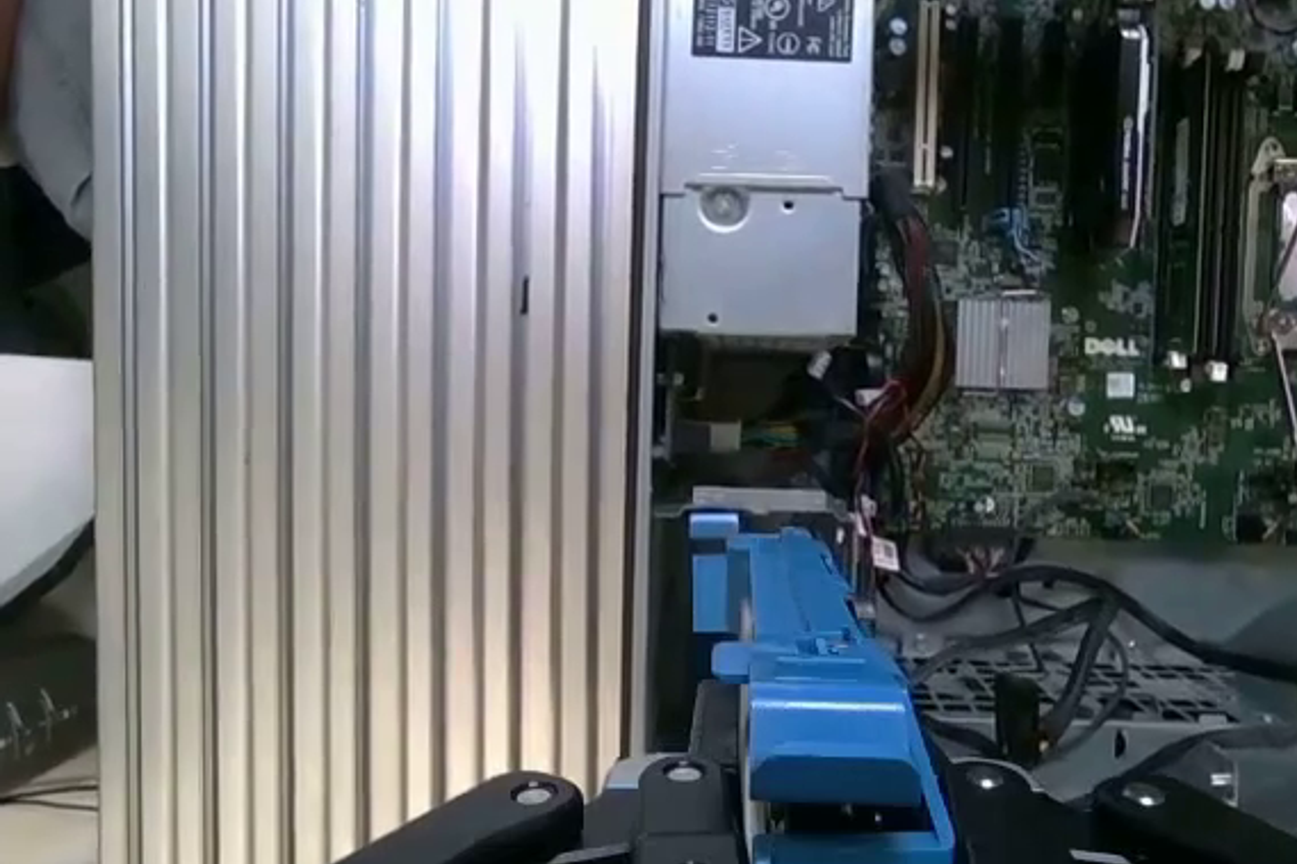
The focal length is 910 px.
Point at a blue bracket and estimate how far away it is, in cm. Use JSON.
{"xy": [833, 737], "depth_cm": 10.3}
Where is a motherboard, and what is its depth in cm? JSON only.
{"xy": [1156, 267], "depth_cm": 43.2}
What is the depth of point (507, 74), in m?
0.459
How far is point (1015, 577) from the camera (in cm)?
44.4
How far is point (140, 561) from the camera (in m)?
0.470
